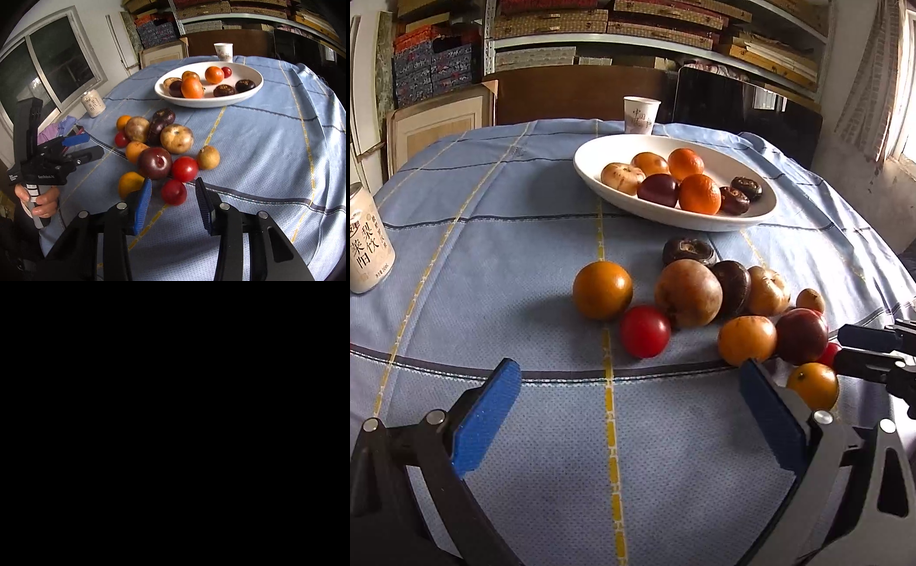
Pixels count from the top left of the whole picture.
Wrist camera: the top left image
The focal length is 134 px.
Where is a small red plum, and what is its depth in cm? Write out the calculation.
Position in the image: (174, 192)
Edge pixels: (161, 189), (186, 195)
Apparent size = √((186 − 161)² + (195 − 189)²) = 26 px
Actual size ≈ 2.6 cm
Distance from the camera = focal length × actual size / apparent size = 134 × 2.6 / 26 = 13.4 cm
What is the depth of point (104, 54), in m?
1.040
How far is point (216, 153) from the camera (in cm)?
14.4
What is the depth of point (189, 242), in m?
0.100
